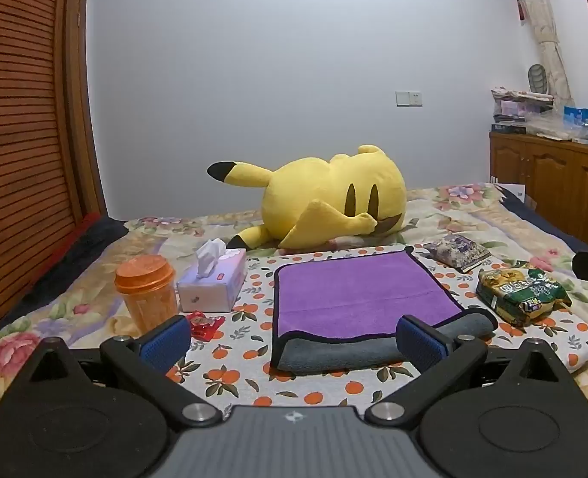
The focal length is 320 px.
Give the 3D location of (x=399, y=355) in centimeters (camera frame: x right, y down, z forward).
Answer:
(13.3, 14.8, 37.1)

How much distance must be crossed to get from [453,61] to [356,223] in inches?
66.09

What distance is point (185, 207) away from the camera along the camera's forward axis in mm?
1923

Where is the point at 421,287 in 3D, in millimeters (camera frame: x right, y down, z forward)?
(226, 85, 533)

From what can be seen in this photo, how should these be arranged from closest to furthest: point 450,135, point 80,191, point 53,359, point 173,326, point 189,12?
1. point 53,359
2. point 173,326
3. point 80,191
4. point 189,12
5. point 450,135

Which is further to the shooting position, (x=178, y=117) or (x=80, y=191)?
(x=178, y=117)

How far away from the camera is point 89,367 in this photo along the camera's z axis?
0.257 ft

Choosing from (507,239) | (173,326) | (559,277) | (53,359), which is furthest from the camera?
(507,239)

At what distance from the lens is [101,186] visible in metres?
1.80

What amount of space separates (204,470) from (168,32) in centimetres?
213.7

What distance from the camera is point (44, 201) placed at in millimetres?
697

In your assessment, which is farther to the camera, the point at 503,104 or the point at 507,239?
the point at 503,104

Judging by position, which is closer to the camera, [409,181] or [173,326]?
[173,326]

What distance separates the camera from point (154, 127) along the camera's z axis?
174.8 centimetres

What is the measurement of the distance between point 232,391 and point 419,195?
1.02 meters

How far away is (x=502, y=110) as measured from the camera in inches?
63.83

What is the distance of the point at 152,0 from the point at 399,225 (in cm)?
199.7

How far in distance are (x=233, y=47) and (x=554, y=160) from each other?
1.89 metres

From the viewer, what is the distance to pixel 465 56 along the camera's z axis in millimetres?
1632

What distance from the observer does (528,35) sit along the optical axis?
1.47 meters

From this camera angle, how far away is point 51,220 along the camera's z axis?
2.397 feet

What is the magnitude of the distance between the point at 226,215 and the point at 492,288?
951 mm

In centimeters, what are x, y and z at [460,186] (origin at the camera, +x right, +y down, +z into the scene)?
(67.2, -21.4, 115.7)
